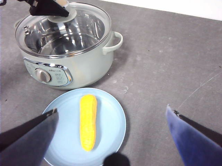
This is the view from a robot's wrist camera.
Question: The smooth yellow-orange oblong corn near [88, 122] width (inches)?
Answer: Somewhere near 1.4 in.

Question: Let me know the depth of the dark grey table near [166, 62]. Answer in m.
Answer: It's roughly 0.500 m from the lens.

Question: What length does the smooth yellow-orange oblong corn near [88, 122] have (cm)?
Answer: Best guess, 12.9 cm.

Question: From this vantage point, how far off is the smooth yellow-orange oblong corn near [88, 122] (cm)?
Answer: Roughly 33.9 cm from the viewpoint.

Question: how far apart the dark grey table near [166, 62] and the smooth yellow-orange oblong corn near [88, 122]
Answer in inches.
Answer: Approximately 12.4 in.

